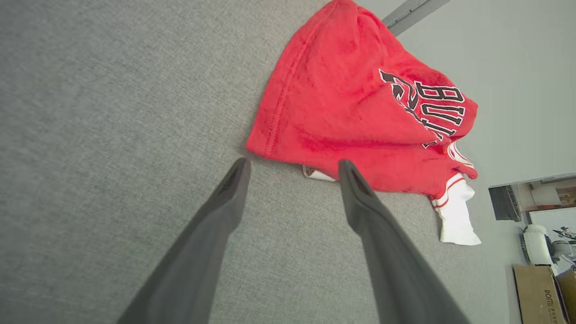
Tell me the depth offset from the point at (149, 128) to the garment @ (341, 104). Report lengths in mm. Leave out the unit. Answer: 85
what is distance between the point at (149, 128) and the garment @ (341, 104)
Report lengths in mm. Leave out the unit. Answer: 162
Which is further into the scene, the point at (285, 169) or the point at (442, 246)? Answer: point at (442, 246)
